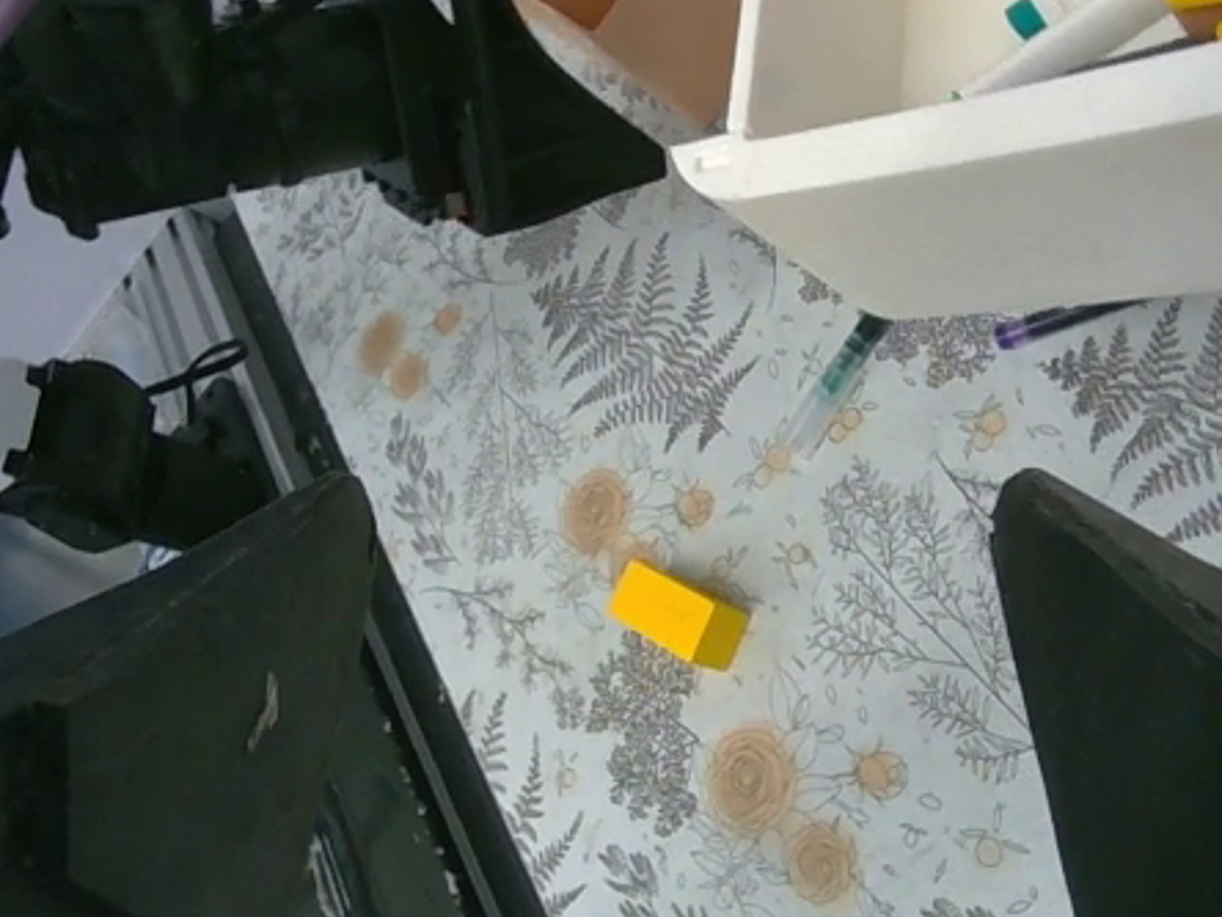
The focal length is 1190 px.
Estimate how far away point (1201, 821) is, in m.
0.089
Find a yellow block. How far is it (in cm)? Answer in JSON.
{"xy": [664, 609], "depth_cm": 47.4}
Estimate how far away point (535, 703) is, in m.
0.530
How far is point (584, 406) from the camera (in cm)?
57.8
